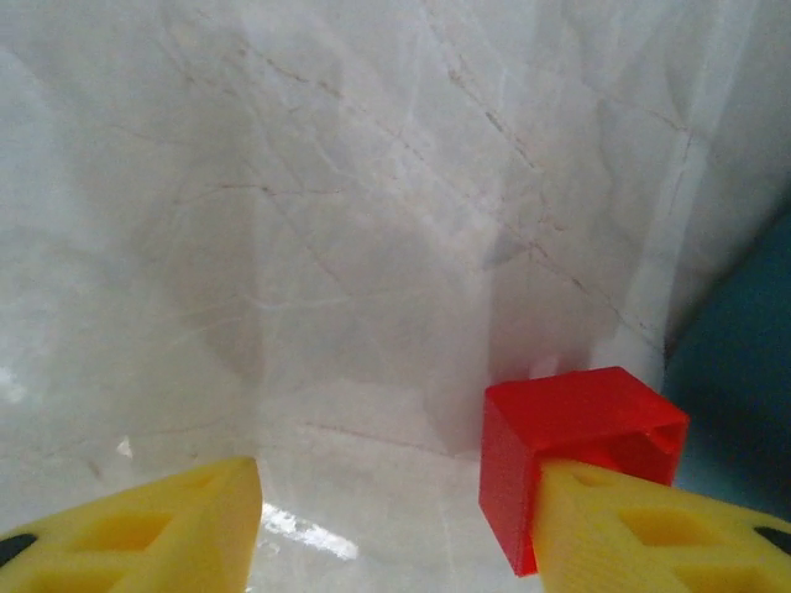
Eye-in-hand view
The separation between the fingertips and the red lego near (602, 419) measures 1.6 inches.
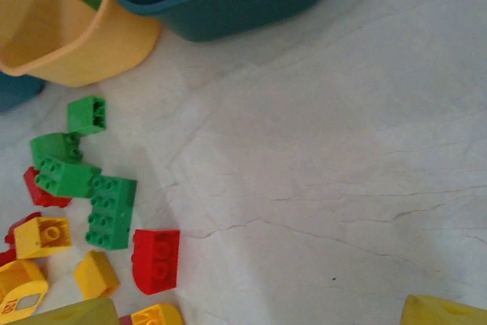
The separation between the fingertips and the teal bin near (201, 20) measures 7.9 inches.
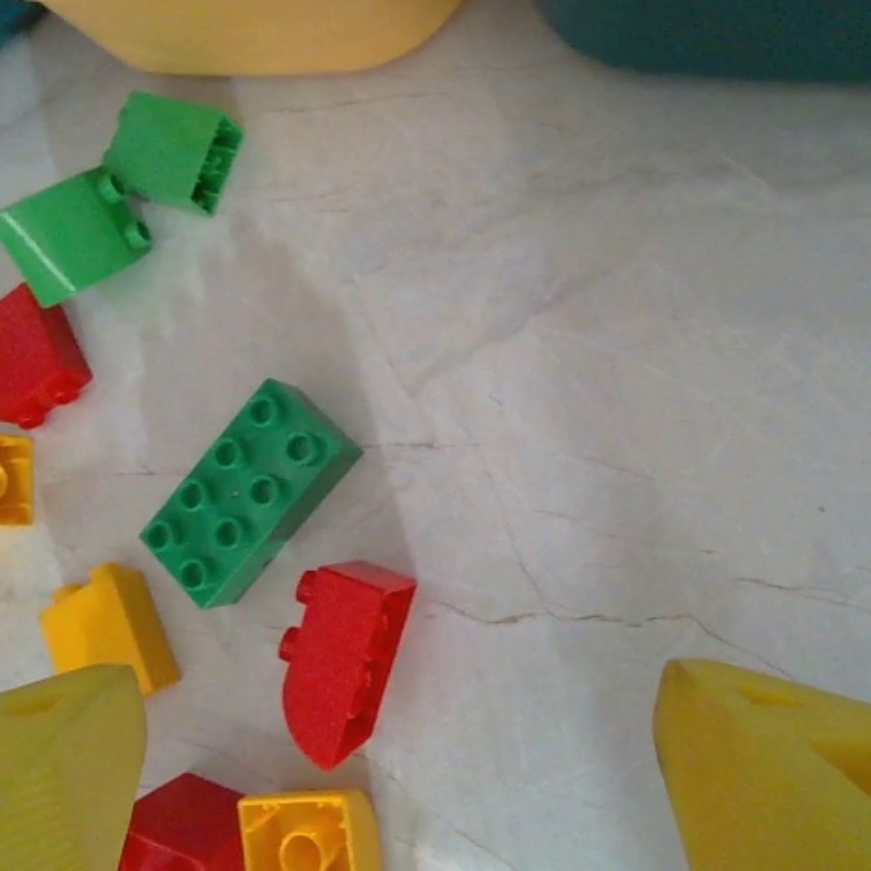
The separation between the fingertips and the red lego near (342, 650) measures 3.8 inches.
